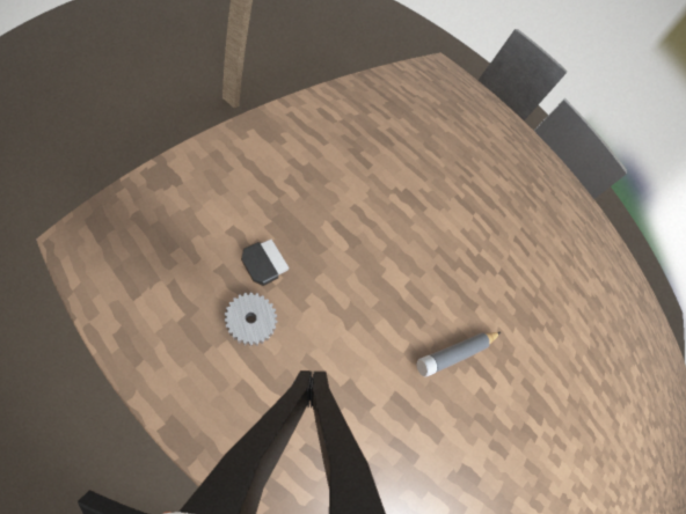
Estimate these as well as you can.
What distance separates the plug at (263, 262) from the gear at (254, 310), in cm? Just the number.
4.6
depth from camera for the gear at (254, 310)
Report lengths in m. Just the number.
0.245
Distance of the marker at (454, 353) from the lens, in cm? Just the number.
27.8
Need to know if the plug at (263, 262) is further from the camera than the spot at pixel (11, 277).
no
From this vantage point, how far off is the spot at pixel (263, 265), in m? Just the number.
0.267
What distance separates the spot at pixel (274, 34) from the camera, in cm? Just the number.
205.7
